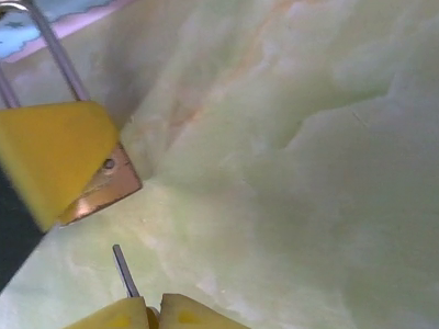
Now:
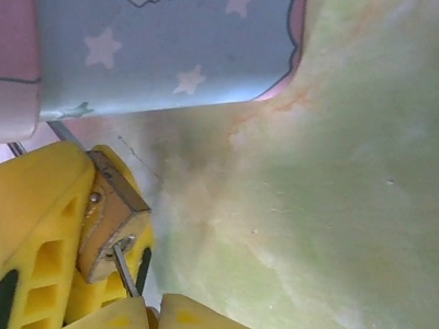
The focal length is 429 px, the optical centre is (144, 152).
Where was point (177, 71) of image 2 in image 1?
moved
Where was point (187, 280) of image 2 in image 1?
[77, 266]
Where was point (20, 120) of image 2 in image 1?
moved
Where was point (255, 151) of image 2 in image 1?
[150, 156]
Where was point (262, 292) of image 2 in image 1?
[143, 270]
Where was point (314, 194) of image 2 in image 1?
[191, 190]
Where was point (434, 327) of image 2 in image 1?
[260, 282]
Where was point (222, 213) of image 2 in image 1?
[117, 206]
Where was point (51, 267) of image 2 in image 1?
out of view
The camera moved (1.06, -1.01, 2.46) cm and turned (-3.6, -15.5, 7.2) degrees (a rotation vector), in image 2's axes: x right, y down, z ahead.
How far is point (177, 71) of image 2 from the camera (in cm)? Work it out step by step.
In image 1: it moved, so can't triangulate
Depth ≈ 8.2 cm
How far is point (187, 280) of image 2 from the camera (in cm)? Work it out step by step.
In image 1: (77, 266)
Lens distortion: small
With the camera's turn undone = (77, 266) rotated by (3.6, 15.5, -7.2) degrees = (207, 237)
Shift in y = 237 − 280 = -43 px
Pixels from centre = 237 − 152 = 85 px
Depth = (focal length × move down − pixels from centre × move ahead) ÷ shift = (429 × (-1.01) − 85 × 2.46) ÷ (-43) = (-433.29 − 209.1) ÷ (-43) = -642.39 ÷ (-43) = 14.9 cm
